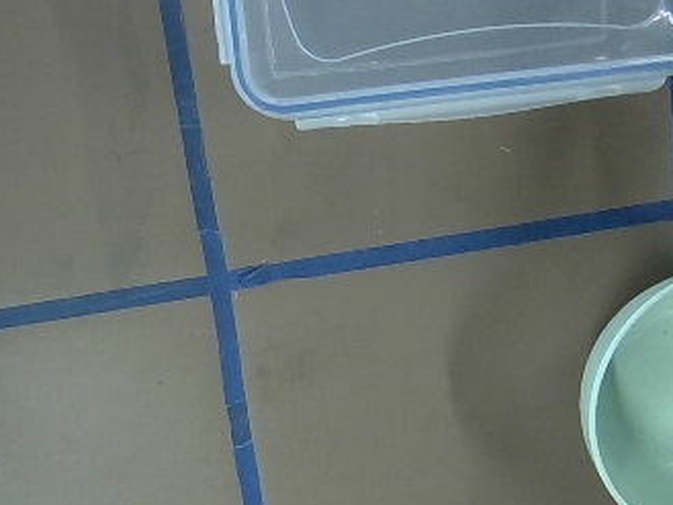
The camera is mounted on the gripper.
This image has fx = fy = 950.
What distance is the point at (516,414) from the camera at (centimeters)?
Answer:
approx. 49.1 cm
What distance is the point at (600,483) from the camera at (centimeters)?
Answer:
approx. 50.2 cm
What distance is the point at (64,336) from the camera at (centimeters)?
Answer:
approx. 45.5 cm
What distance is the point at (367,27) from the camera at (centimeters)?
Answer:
approx. 37.9 cm
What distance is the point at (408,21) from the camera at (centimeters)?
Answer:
approx. 38.1 cm
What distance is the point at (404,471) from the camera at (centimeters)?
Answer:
approx. 48.7 cm
